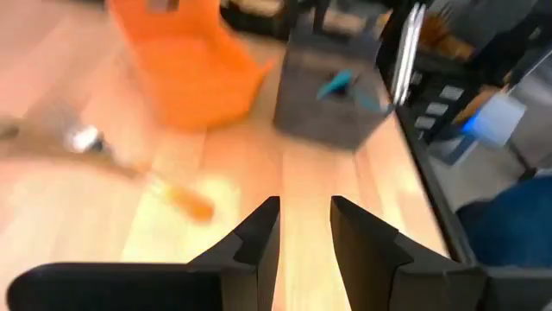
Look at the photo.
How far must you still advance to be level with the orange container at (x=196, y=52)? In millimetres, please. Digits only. 356
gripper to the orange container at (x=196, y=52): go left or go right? left
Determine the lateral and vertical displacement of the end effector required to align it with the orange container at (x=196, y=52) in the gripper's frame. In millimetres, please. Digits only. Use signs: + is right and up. (-137, 63)
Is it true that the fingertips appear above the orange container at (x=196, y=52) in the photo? no
